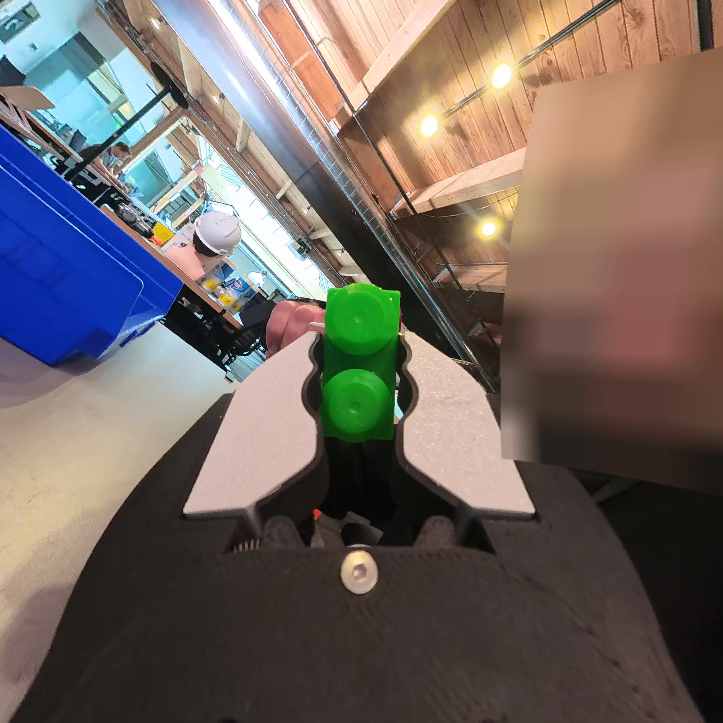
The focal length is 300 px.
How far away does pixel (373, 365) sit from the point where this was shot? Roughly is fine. The depth of pixel (373, 365) is 13cm.
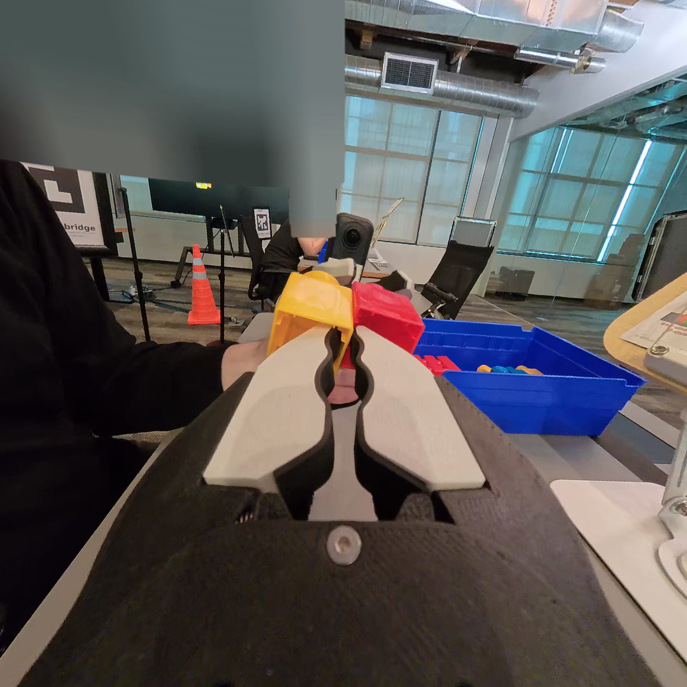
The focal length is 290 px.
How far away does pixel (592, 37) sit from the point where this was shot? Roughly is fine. The depth of pixel (592, 37) is 263cm.
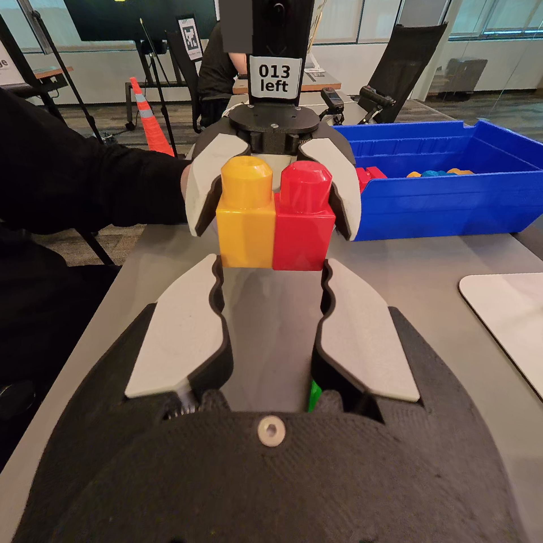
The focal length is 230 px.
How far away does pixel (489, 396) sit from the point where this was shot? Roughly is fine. The depth of pixel (489, 396) is 20cm.
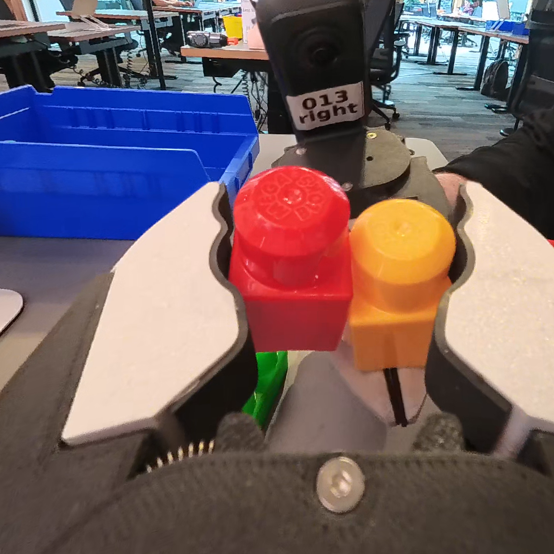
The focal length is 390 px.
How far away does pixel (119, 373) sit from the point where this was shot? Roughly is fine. The depth of pixel (119, 373) is 8cm.
